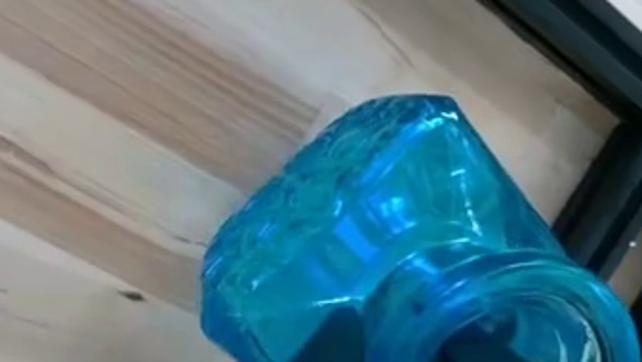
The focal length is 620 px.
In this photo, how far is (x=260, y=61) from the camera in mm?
204

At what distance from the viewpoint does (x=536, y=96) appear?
0.229m

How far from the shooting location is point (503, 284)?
3.81 inches

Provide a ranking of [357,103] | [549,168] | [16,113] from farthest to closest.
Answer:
[549,168] → [357,103] → [16,113]

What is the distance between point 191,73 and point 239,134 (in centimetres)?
2.4

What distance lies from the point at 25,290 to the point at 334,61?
12.5 centimetres

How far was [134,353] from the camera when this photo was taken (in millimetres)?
208

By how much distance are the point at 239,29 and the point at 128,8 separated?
1.32 inches

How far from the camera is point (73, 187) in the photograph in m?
0.196

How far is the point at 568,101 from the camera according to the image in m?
0.232

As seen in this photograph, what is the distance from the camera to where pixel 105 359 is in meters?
0.206

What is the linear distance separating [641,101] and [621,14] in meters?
0.031

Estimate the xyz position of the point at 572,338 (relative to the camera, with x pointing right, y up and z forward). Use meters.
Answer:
(0.043, -0.027, 0.102)

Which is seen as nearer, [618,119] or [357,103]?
[357,103]

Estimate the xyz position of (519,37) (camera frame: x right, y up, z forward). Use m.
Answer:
(0.071, 0.051, 0.223)

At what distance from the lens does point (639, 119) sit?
228 mm

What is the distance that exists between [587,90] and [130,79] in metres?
0.163

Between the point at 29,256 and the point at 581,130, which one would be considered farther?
the point at 581,130

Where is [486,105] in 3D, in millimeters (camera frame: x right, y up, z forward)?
(60, 27, 225)

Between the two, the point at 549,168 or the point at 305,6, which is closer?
the point at 305,6

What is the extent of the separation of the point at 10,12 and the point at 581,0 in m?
0.178

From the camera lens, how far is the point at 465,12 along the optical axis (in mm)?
217

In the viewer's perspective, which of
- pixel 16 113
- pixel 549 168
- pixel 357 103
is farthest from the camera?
pixel 549 168
